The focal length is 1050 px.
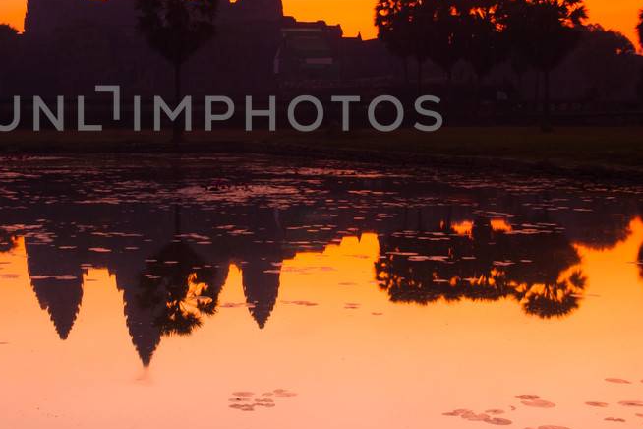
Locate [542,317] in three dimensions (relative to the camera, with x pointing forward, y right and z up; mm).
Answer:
(10685, 2134, -983)

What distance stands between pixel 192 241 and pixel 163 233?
3.23 ft

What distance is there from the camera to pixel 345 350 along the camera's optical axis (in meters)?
9.19

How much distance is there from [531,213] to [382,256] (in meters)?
6.40

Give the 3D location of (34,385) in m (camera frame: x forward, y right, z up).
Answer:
(7.82, -2.15, -1.28)

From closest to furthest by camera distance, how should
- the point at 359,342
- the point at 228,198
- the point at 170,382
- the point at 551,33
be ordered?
the point at 170,382
the point at 359,342
the point at 228,198
the point at 551,33

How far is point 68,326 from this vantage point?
974cm

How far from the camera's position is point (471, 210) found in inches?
814

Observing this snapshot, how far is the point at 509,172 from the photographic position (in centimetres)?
3148

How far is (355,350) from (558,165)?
74.1ft

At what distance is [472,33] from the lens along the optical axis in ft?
249

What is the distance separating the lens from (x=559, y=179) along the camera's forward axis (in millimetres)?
28608

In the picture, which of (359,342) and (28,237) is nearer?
(359,342)

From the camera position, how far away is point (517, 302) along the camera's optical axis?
11.4 m

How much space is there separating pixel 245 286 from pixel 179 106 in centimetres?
4440

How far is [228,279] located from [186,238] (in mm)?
3626

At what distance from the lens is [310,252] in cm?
1494

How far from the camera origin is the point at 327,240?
53.3ft

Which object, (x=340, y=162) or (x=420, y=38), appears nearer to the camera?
(x=340, y=162)

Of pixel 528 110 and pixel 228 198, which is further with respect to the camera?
pixel 528 110

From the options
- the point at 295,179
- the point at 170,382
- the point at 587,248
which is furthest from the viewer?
the point at 295,179

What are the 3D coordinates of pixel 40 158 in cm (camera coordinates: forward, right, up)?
(3701, -1014, 197)

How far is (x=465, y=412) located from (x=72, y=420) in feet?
8.77
